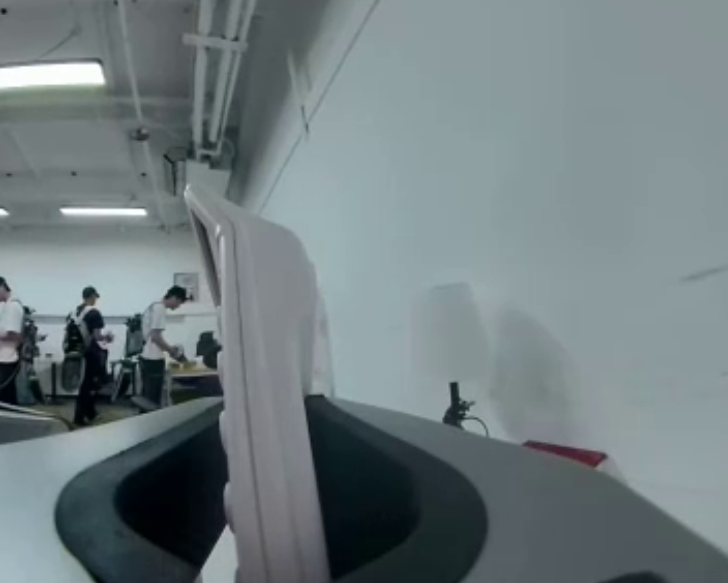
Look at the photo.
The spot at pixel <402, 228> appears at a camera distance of 93.0 cm.
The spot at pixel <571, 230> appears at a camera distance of 50.7 cm.
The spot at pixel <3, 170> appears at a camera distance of 222.7 cm.
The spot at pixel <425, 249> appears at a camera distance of 85.2 cm.
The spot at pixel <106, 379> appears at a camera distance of 369.3 cm.
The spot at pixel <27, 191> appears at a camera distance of 271.0 cm.
